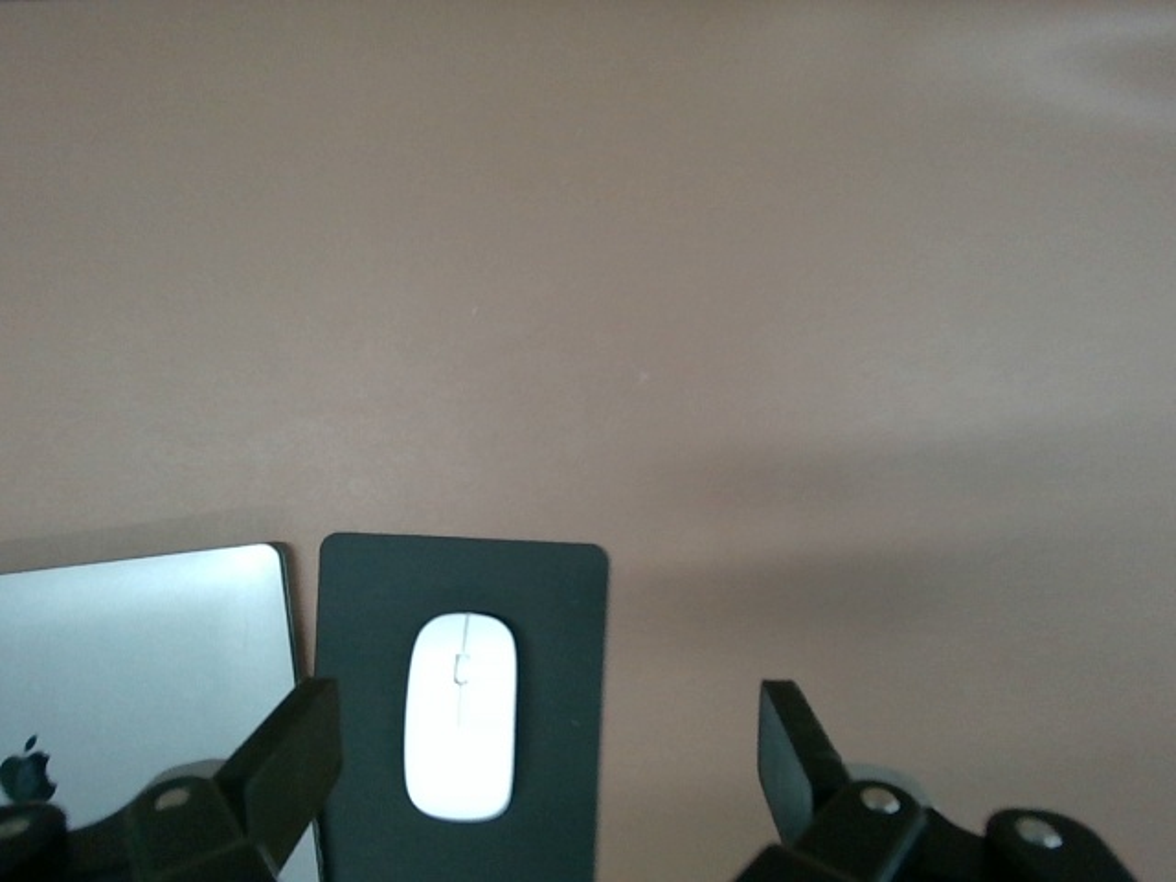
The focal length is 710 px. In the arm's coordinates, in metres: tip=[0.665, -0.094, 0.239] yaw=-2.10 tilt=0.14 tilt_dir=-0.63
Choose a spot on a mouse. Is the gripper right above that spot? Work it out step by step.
Mouse: at (462, 713)
Going straight down, the gripper lands at: (571, 582)
Offset right in the picture ≈ -0.060 m
Offset up in the picture ≈ -0.068 m
Picture right, in the arm's axes = (cos(yaw), sin(yaw)) = (cos(-2.10), sin(-2.10)) = (-0.505, -0.863)
Picture up, in the arm's axes = (-sin(yaw), cos(yaw)) = (0.863, -0.505)
Move = offset right × picture right + offset up × picture up = -0.060 × (-0.505, -0.863) + (-0.068) × (0.863, -0.505) = (-0.028, 0.086) m
Target = tip + move = (0.665, -0.094) + (-0.028, 0.086) = (0.637, -0.008) m
Length of the move = √((-0.028)² + 0.086²) = 0.090 m
Lined up (within 0.02 m)? 0.090 ≥ 0.02, so no
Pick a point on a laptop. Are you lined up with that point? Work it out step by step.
Laptop: at (138, 634)
Going straight down, the gripper lands at: (571, 582)
Offset right in the picture ≈ -0.238 m
Offset up in the picture ≈ -0.023 m
Picture right, in the arm's axes = (cos(yaw), sin(yaw)) = (cos(-2.10), sin(-2.10)) = (-0.505, -0.863)
Picture up, in the arm's axes = (-sin(yaw), cos(yaw)) = (0.863, -0.505)
Move = offset right × picture right + offset up × picture up = -0.238 × (-0.505, -0.863) + (-0.023) × (0.863, -0.505) = (0.100, 0.217) m
Target = tip + move = (0.665, -0.094) + (0.100, 0.217) = (0.765, 0.123) m
Length of the move = √(0.100² + 0.217²) = 0.239 m
Lined up (within 0.02 m)? 0.239 ≥ 0.02, so no
